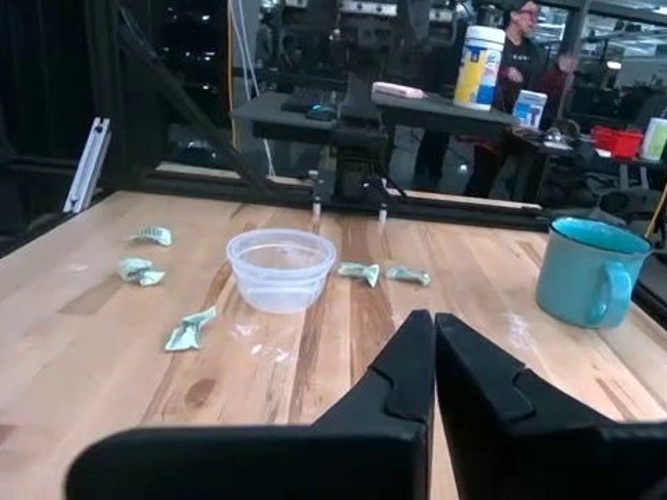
> Going by the image alone, is the container seen at [281, 290] on the right or the left of the teal mug?
left
> From this view, does the container seen at [281, 290] appear narrower than 20 centimetres?
yes
> Does the teal mug measure more than 4.6 centimetres in width?
yes
